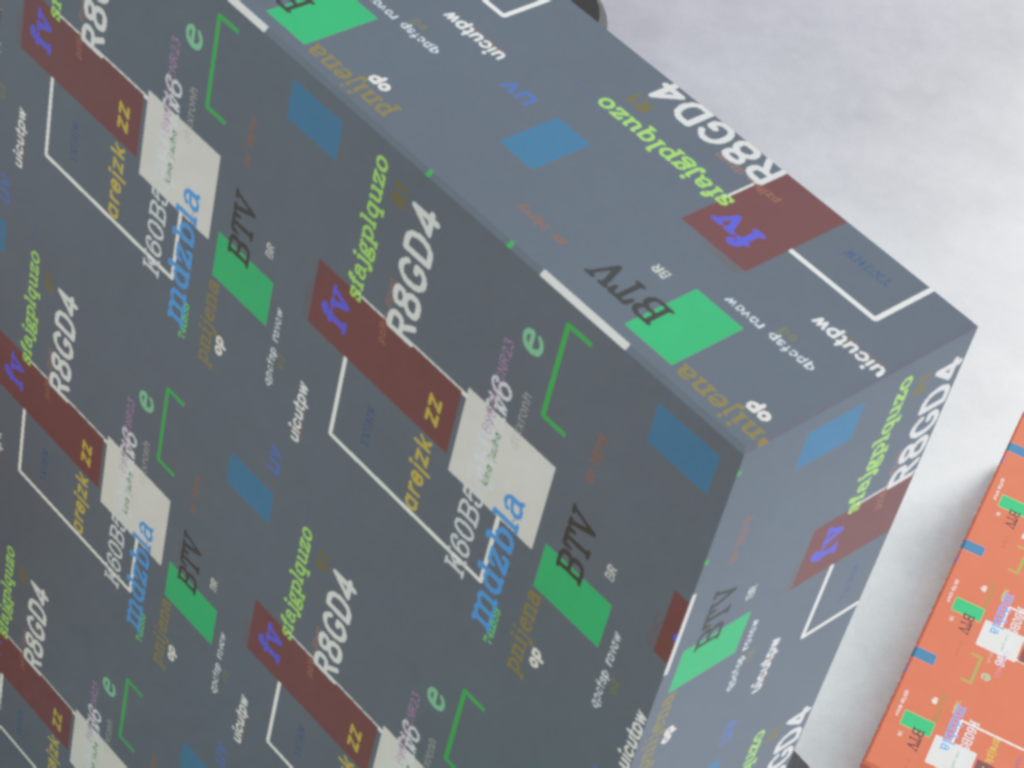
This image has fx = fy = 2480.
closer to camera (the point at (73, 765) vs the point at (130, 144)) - the point at (130, 144)
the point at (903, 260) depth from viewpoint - 0.945 m
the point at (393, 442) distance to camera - 0.423 m
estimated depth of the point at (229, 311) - 0.447 m
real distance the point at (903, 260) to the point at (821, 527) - 0.563 m
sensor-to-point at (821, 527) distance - 0.396 m
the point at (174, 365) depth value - 0.469 m
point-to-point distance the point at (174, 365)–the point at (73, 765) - 0.141 m
